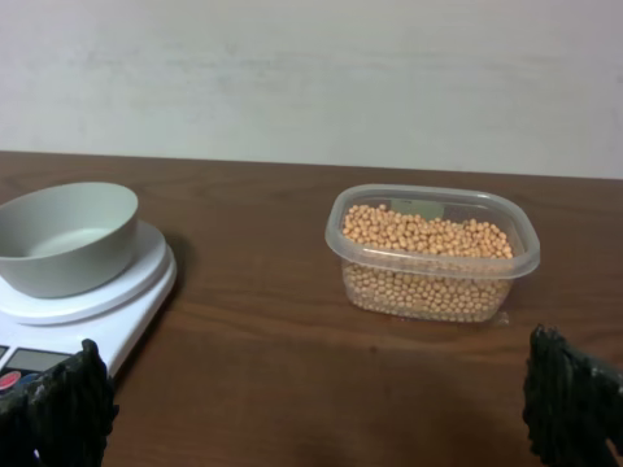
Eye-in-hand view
Which way is the scale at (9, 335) from the gripper, left or right? left
distance camera the scale
(Unit: inches) 12
